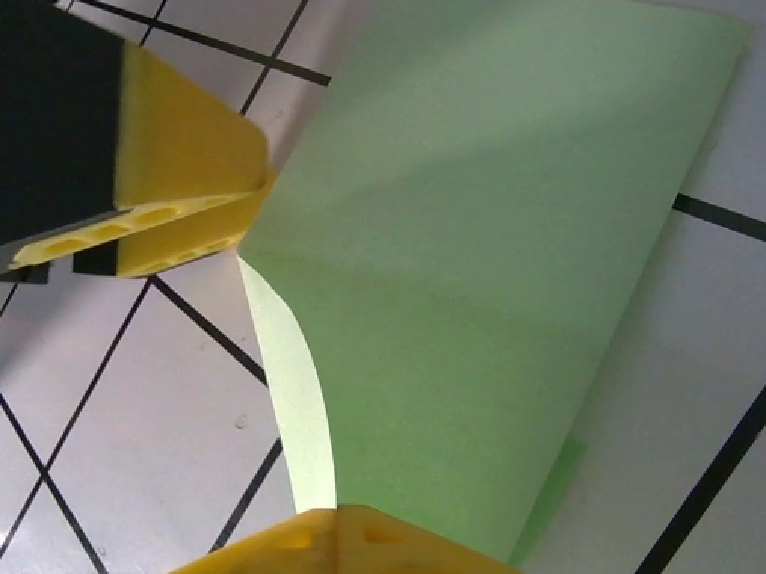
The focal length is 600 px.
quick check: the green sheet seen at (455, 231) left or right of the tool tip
right

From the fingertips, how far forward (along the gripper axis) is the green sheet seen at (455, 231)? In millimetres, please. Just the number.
91

